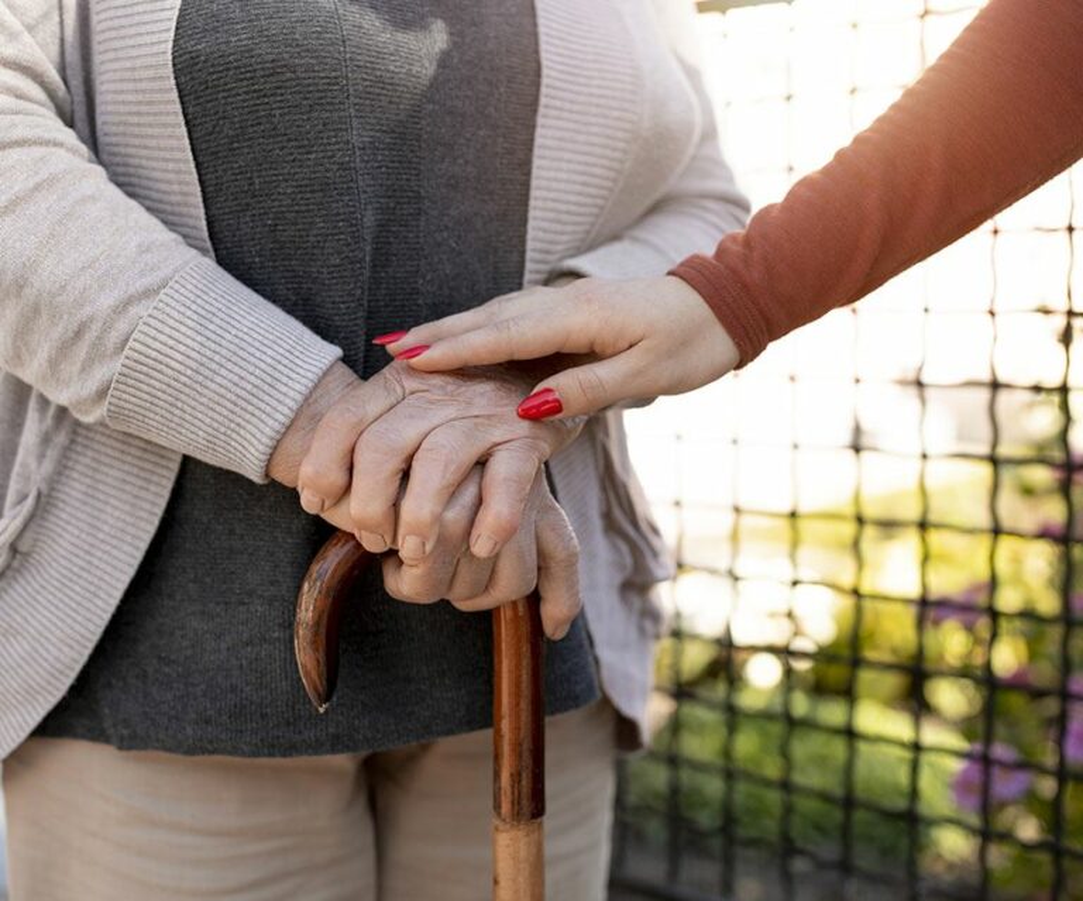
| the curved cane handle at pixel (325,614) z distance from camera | 87.1 centimeters |
